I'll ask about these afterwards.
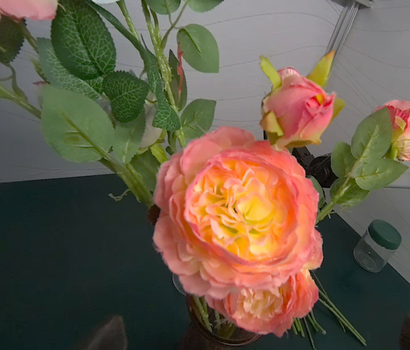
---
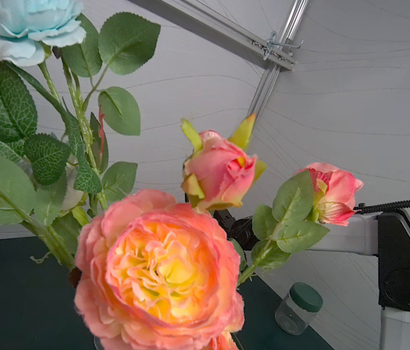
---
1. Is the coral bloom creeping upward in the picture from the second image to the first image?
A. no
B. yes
B
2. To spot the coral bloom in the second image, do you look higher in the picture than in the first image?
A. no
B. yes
A
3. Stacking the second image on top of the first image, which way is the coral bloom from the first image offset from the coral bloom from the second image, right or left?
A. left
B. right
B
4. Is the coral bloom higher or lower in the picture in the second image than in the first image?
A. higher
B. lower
B
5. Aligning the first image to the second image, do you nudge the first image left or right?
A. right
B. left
B
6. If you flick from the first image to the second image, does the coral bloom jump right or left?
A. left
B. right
A
